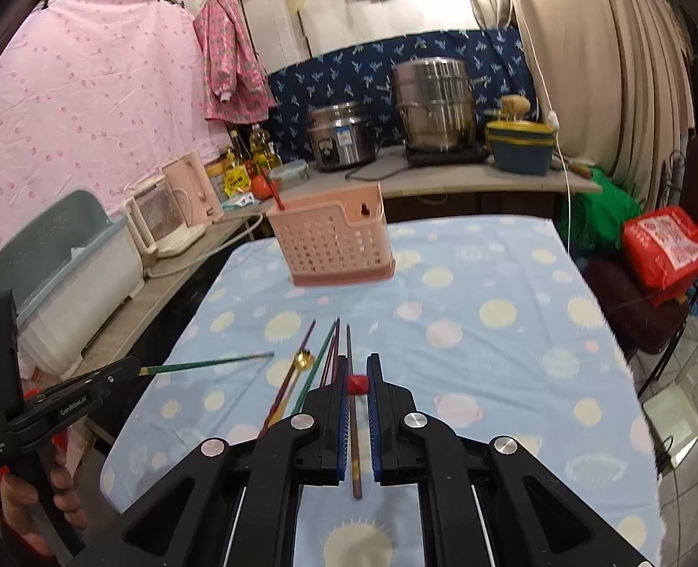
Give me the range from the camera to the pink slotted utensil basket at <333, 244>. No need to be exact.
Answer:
Around 456 mm.
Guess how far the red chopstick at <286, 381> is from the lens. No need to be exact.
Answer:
Around 347 mm.
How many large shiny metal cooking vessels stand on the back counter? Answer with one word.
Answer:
Two
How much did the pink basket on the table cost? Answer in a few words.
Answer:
Can't tell from the photo.
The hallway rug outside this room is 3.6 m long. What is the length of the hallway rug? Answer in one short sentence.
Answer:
The hallway rug is 3.6 m long.
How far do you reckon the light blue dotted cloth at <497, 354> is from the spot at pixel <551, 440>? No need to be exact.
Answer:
Around 125 mm.
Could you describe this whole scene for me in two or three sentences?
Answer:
A black gripper reaches over a table covered with a light blue spotted cloth, where chopsticks and a gold-coloured spoon lie near a pink basket. Behind it is a kitchen counter with metal cookware, bottles and containers. Patterned cloths and beige curtains hang around the room.
